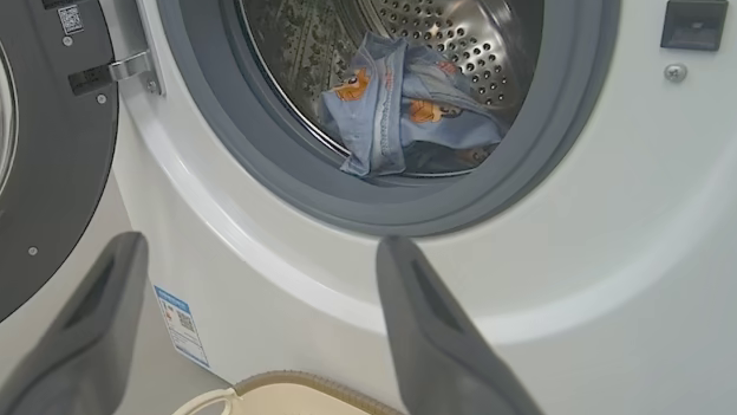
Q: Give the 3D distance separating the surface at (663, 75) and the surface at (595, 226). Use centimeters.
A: About 9 cm.
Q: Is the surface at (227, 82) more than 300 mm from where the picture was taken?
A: Yep.
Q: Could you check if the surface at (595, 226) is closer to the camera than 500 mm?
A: Yep.
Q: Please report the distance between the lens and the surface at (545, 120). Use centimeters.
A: About 34 cm.
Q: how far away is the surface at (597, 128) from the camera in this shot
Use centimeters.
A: About 33 cm.
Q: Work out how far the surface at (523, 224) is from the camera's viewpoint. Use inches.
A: About 15 in.
